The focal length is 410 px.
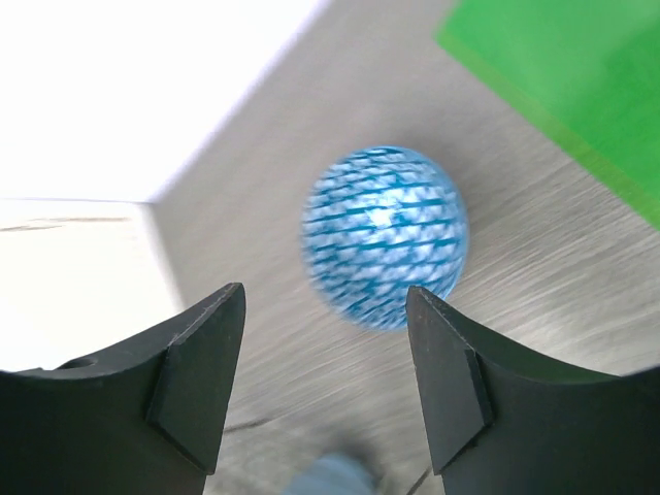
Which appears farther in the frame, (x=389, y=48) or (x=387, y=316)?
(x=389, y=48)

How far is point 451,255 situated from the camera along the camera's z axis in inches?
9.29

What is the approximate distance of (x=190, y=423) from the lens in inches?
3.62

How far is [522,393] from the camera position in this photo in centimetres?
6.0

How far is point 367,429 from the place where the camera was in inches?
13.23

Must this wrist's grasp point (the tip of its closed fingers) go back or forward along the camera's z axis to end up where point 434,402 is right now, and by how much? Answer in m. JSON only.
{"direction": "back", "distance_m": 0.039}

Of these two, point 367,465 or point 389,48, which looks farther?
point 367,465

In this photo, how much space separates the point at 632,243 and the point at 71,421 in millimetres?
270

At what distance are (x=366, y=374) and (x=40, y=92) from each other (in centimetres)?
34.5

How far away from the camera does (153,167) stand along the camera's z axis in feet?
1.51

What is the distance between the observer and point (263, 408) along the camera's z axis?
407 millimetres

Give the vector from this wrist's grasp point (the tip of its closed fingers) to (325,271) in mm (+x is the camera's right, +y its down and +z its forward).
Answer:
(-1, -1, 126)

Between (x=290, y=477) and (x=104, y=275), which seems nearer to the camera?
(x=290, y=477)

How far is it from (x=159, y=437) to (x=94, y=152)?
0.40m

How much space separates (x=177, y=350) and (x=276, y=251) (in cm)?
30.0

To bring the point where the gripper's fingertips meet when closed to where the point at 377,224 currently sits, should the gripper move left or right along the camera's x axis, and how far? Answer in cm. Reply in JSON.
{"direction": "right", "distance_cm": 3.1}

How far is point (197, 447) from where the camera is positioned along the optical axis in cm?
9.7

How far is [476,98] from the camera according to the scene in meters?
0.27

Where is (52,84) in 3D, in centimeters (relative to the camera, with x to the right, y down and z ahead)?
(-21.9, -12.8, 31.3)

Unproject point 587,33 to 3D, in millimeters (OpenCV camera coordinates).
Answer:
(149, -124, 233)

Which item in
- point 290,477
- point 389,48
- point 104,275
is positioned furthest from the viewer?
point 104,275

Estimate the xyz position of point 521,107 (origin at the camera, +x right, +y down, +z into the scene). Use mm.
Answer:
(121, -89, 256)

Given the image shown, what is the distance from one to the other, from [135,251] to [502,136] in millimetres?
422

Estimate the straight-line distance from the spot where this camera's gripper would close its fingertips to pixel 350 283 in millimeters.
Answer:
114

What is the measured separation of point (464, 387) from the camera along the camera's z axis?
86 millimetres

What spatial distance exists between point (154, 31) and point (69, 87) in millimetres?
84

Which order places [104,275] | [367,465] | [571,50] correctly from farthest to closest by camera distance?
1. [104,275]
2. [367,465]
3. [571,50]
